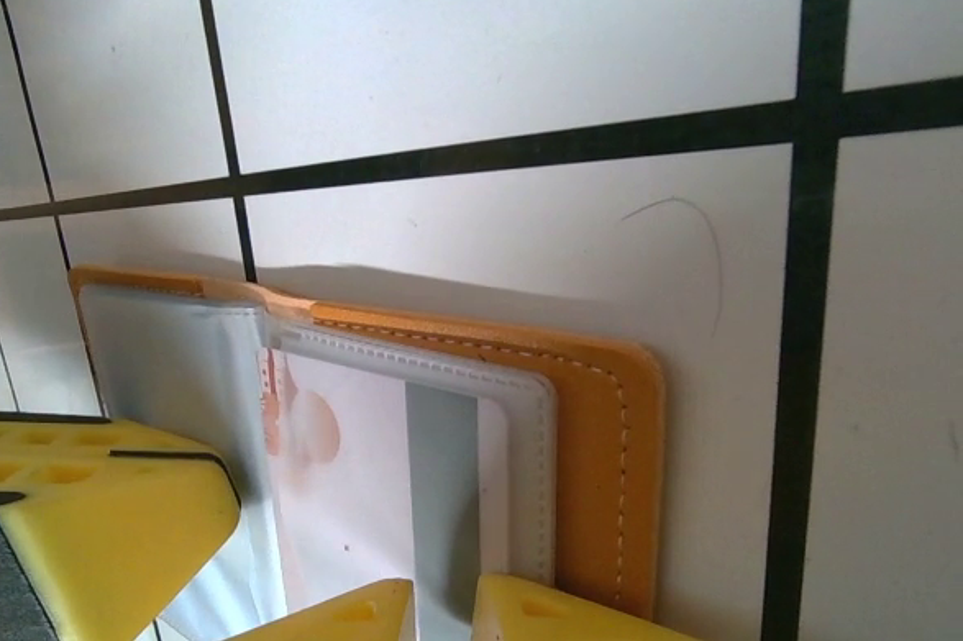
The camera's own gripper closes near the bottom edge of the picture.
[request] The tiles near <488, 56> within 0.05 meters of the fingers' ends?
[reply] Nope.
